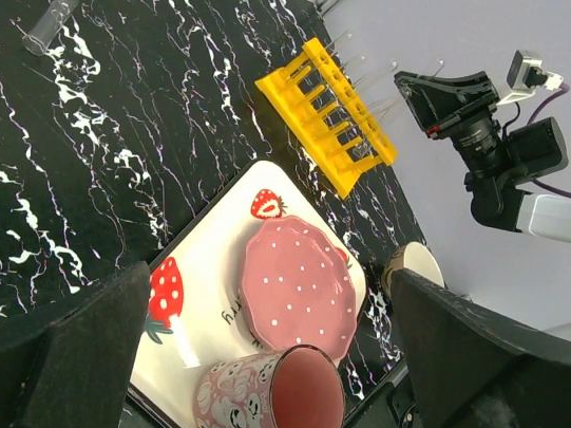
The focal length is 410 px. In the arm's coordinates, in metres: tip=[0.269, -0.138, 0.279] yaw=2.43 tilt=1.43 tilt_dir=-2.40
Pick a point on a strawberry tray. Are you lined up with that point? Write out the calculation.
Strawberry tray: at (196, 329)
Spot straight below the gripper: (56, 371)
Error right in the image ~ 0.122 m
Error up in the image ~ 0.058 m
Image right, in the arm's axes = (cos(yaw), sin(yaw)) = (cos(2.43), sin(2.43)) = (-0.757, 0.653)
Image up, in the arm's axes = (-sin(yaw), cos(yaw)) = (-0.653, -0.757)
Move = error right * image right + error up * image up = 0.122 * (-0.757, 0.653) + 0.058 * (-0.653, -0.757) = (-0.130, 0.036) m
Goal = tip + move = (0.269, -0.138) + (-0.130, 0.036) = (0.139, -0.102) m
Distance to move = sqrt((-0.130)**2 + 0.036**2) = 0.135 m
Lined up (within 0.02 m)? 0.135 >= 0.02, so no
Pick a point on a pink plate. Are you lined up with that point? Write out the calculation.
Pink plate: at (298, 293)
Spot straight below the gripper: (56, 371)
Error right in the image ~ 0.256 m
Error up in the image ~ 0.127 m
Image right, in the arm's axes = (cos(yaw), sin(yaw)) = (cos(2.43), sin(2.43)) = (-0.757, 0.653)
Image up, in the arm's axes = (-sin(yaw), cos(yaw)) = (-0.653, -0.757)
Move = error right * image right + error up * image up = 0.256 * (-0.757, 0.653) + 0.127 * (-0.653, -0.757) = (-0.277, 0.071) m
Goal = tip + move = (0.269, -0.138) + (-0.277, 0.071) = (-0.008, -0.067) m
Distance to move = sqrt((-0.277)**2 + 0.071**2) = 0.286 m
Lined up (within 0.02 m)? 0.286 >= 0.02, so no
